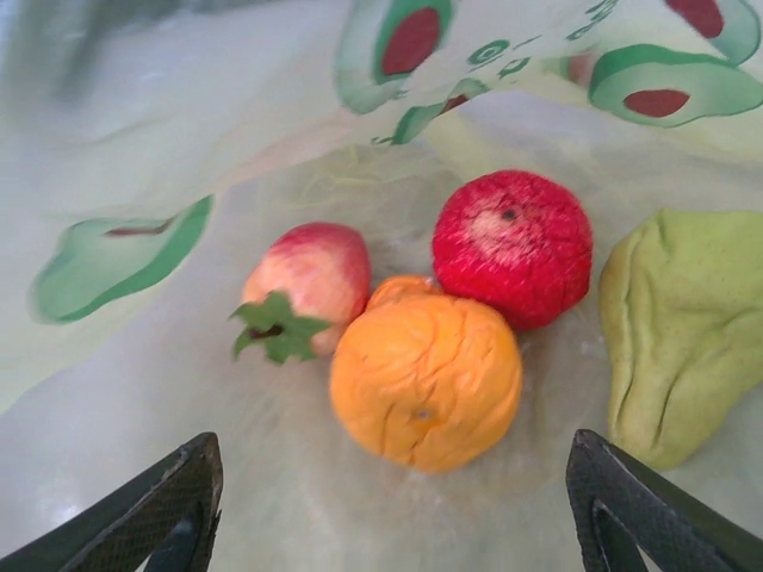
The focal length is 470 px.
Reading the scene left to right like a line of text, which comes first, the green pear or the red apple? the red apple
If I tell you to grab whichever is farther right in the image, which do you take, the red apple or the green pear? the green pear
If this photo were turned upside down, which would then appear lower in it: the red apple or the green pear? the red apple
